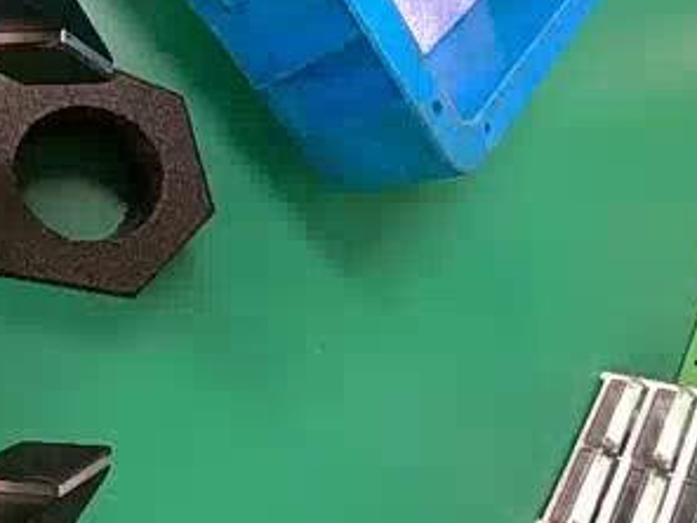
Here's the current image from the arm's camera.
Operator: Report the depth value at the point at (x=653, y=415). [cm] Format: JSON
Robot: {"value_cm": 44.1}
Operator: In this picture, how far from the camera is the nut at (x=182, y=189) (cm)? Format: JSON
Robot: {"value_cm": 21.2}
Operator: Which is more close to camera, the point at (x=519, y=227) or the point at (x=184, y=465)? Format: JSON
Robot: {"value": "point at (x=184, y=465)"}
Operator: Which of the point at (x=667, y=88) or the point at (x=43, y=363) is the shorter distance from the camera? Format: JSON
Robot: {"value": "point at (x=43, y=363)"}
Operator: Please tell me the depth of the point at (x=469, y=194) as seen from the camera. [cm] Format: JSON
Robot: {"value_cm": 39.7}
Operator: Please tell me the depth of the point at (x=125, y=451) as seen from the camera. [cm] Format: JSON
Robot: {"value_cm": 24.7}
